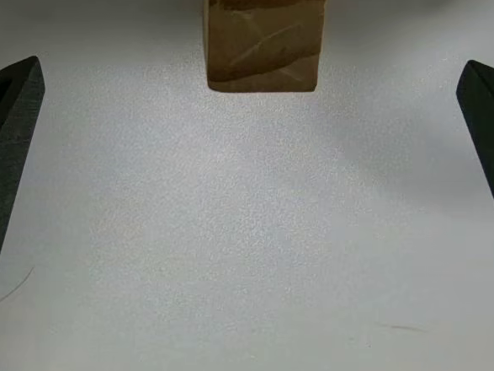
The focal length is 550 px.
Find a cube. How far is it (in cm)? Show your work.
Position in the image: (263, 23)
Opposite edges: (203, 24), (324, 24)
Size in pixels = 324 - 203 = 121 px
Real size ≈ 2.7 cm
Depth = focal length × real size / size in pixels = 550 × 2.7 / 121 = 12.3 cm
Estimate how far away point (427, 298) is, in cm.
20.2
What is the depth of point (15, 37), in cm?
14.5
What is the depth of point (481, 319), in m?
0.210
